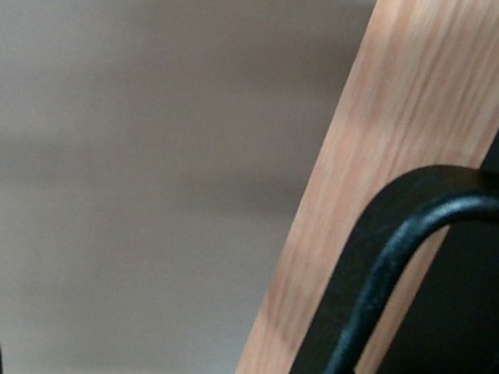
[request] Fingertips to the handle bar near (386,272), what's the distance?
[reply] 8.4 centimetres
